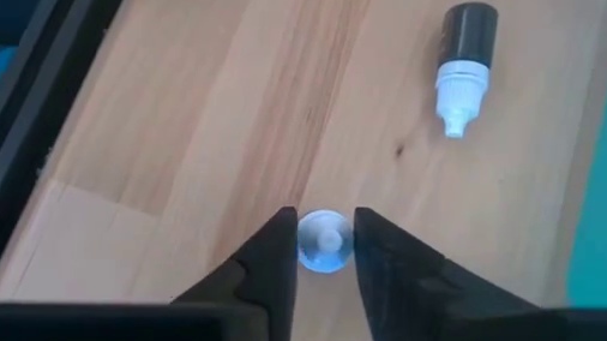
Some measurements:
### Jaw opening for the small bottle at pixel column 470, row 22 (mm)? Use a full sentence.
A gripper closing on the small bottle at pixel column 470, row 22 needs an opening of about 16mm.

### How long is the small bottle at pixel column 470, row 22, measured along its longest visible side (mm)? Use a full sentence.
In the real world, the longest dimension of the small bottle at pixel column 470, row 22 is about 49mm.

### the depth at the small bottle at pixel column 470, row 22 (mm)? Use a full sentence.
The distance from the camera to the small bottle at pixel column 470, row 22 is 137mm.

